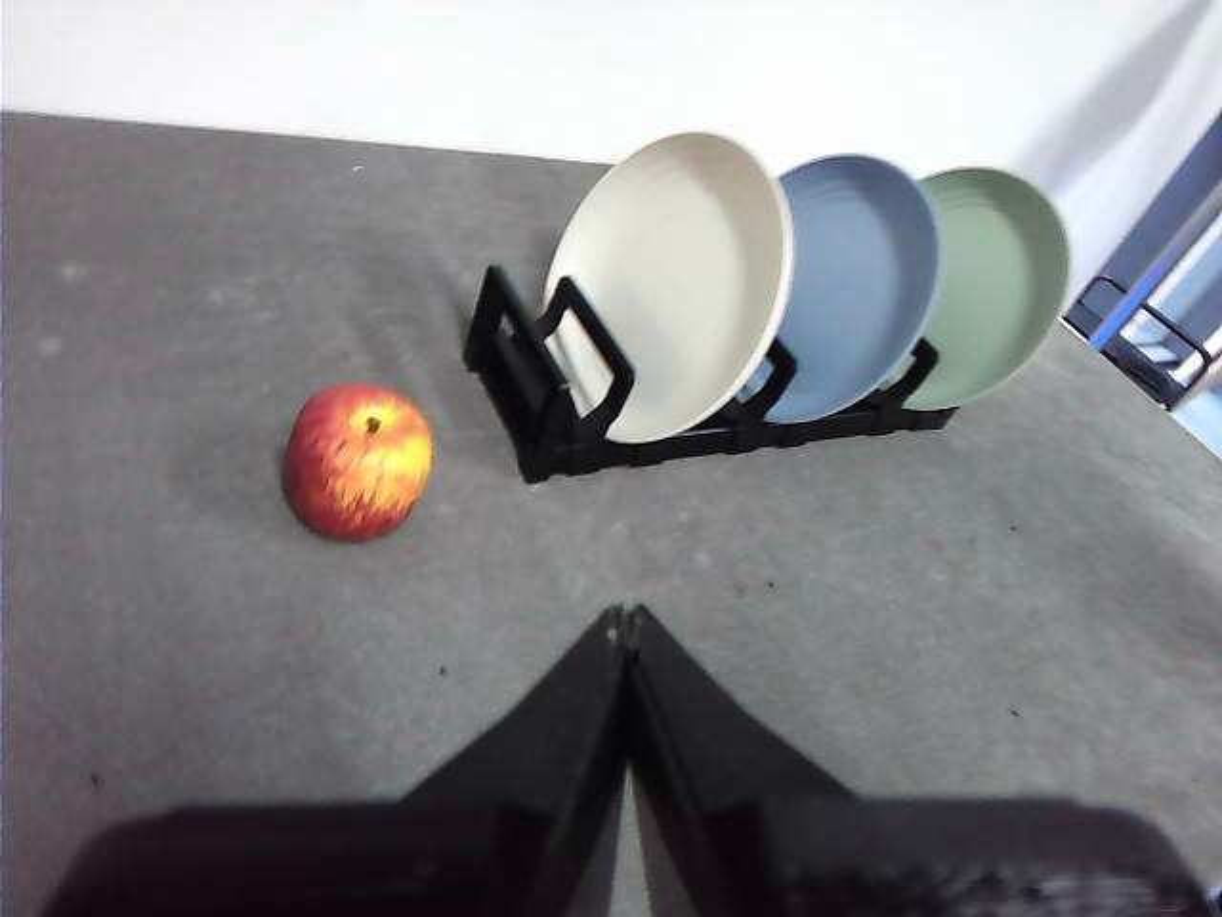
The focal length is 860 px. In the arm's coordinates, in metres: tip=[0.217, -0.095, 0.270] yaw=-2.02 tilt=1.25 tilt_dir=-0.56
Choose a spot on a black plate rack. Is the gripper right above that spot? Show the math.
Black plate rack: pixel (558, 440)
Spot straight below the gripper: below the picture
Offset right in the picture: about 0.030 m
Offset up in the picture: about 0.330 m
Picture right, in the arm's axes = (cos(yaw), sin(yaw)) = (cos(-2.02), sin(-2.02)) = (-0.434, -0.901)
Picture up, in the arm's axes = (-sin(yaw), cos(yaw)) = (0.901, -0.434)
Move = offset right * picture right + offset up * picture up = 0.030 * (-0.434, -0.901) + 0.330 * (0.901, -0.434) = (0.284, -0.170) m
New position = tip + move = (0.217, -0.095) + (0.284, -0.170) = (0.501, -0.265) m
Distance to move = sqrt(0.284^2 + (-0.170)^2) = 0.331 m
Lined up (within 0.02 m)? 0.331 >= 0.02, so no
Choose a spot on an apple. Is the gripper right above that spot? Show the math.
Apple: pixel (358, 457)
Spot straight below the gripper: below the picture
Offset right in the picture: about -0.073 m
Offset up in the picture: about 0.239 m
Picture right, in the arm's axes = (cos(yaw), sin(yaw)) = (cos(-2.02), sin(-2.02)) = (-0.434, -0.901)
Picture up, in the arm's axes = (-sin(yaw), cos(yaw)) = (0.901, -0.434)
Move = offset right * picture right + offset up * picture up = -0.073 * (-0.434, -0.901) + 0.239 * (0.901, -0.434) = (0.247, -0.038) m
New position = tip + move = (0.217, -0.095) + (0.247, -0.038) = (0.464, -0.133) m
Distance to move = sqrt(0.247^2 + (-0.038)^2) = 0.250 m
Lined up (within 0.02 m)? 0.250 >= 0.02, so no
